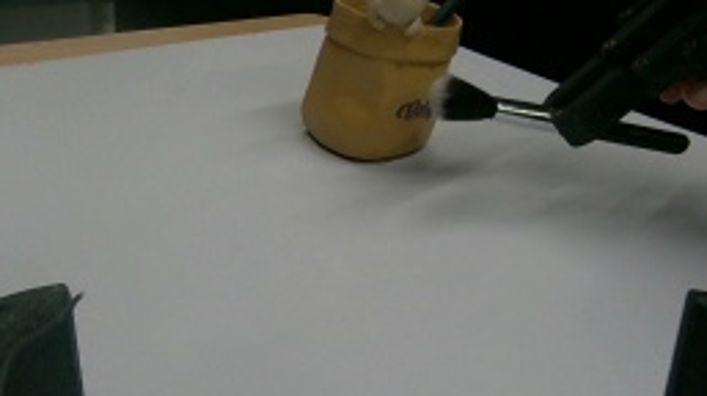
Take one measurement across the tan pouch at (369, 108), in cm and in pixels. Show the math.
Physical size ~ 7.4 cm
Endpoints: (354, 159), (395, 25)
Size in the image = sqrt((395 - 354)**2 + (159 - 25)**2) = 140 px
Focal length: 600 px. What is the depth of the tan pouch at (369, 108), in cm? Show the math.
Depth = focal length * physical size / size in the image = 600 * 7.4 / 140 = 31.7 cm
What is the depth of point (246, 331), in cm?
22.3
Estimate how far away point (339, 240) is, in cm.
28.3
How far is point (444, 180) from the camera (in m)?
0.352
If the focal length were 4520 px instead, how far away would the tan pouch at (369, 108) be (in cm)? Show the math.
Depth = focal length * physical size / size in the image = 4520 * 7.4 / 140 = 238.9 cm
